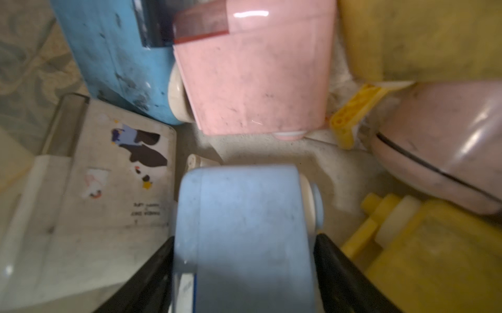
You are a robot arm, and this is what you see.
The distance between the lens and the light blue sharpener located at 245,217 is 0.077 metres.
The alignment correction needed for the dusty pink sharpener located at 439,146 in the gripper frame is 0.091 metres right and 0.052 metres up.
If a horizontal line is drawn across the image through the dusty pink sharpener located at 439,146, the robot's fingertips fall below it.
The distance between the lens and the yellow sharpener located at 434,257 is 0.076 metres.
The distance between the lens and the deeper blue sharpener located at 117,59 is 0.096 metres.
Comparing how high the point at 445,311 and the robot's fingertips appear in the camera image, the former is lower.
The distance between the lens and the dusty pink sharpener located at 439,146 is 0.082 metres.
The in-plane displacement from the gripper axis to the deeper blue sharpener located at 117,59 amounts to 0.071 metres left and 0.086 metres up.
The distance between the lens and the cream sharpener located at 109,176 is 0.089 metres.
